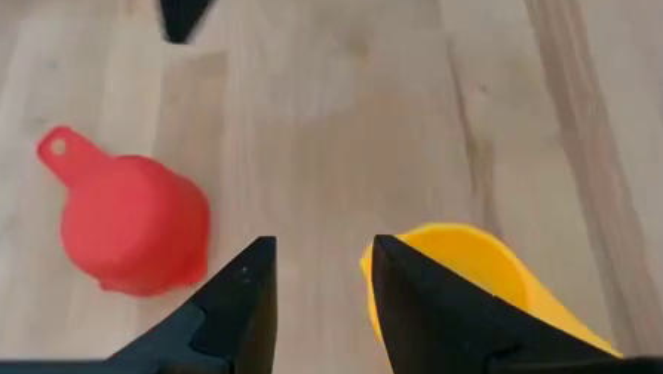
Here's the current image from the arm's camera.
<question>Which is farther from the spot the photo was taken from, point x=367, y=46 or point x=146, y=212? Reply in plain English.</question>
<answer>I'd go with point x=367, y=46.</answer>
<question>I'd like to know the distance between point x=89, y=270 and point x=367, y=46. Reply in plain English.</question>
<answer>roughly 20.5 centimeters</answer>
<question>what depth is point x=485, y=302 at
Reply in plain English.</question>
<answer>The depth is 7.4 centimeters.</answer>
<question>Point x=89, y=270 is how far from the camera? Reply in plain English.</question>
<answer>Maybe 23.6 centimeters.</answer>
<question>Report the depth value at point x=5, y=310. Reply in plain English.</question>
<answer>Maybe 27.6 centimeters.</answer>
